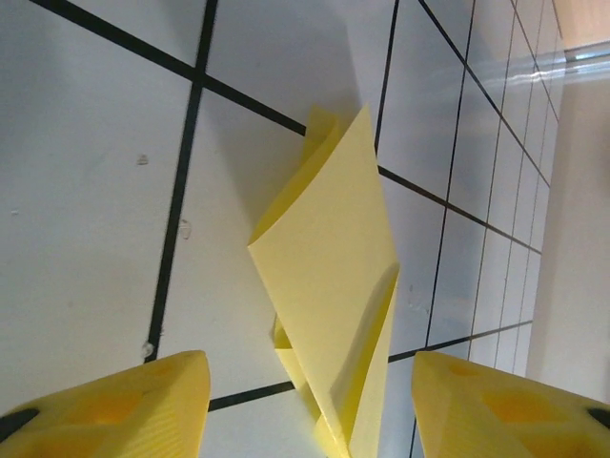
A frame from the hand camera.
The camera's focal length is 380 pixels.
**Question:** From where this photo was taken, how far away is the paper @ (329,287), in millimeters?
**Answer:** About 147 mm

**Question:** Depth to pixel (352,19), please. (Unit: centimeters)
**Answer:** About 16.1 cm

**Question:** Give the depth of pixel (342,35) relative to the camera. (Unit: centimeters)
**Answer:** About 15.7 cm

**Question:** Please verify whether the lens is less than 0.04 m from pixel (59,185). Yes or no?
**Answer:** No

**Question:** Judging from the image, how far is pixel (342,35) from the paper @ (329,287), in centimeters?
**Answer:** About 10.4 cm

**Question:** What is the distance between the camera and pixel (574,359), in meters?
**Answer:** About 0.560 m

